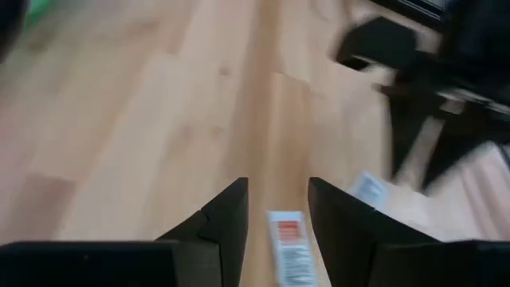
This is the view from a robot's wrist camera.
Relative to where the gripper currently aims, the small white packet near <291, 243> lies 17 mm to the right and 86 mm down.
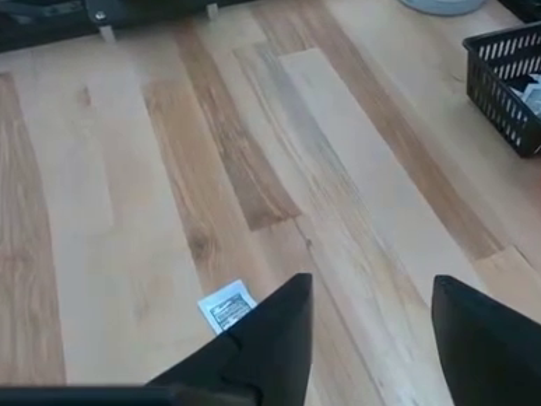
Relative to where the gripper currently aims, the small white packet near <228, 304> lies 78 mm to the left and 102 mm down.
